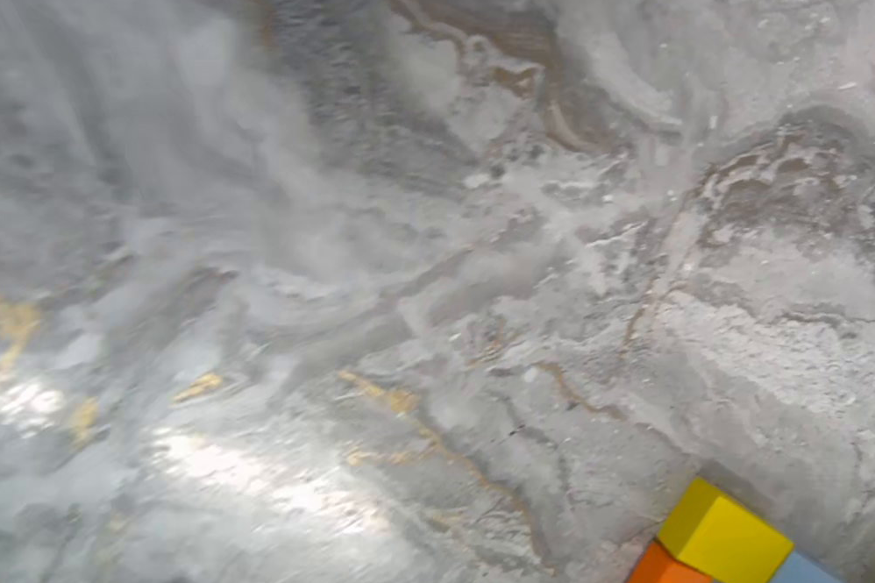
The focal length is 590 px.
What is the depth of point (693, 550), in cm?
23.6
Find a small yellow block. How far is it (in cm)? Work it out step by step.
Pixel: (715, 534)
Opposite edges: (702, 572), (746, 509)
Size in pixels = √((746 - 702)² + (572 - 509)²) = 77 px
Physical size ≈ 3.0 cm
Depth = focal length × physical size / size in pixels = 590 × 3.0 / 77 = 23.0 cm
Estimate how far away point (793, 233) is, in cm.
22.5
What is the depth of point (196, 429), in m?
0.16
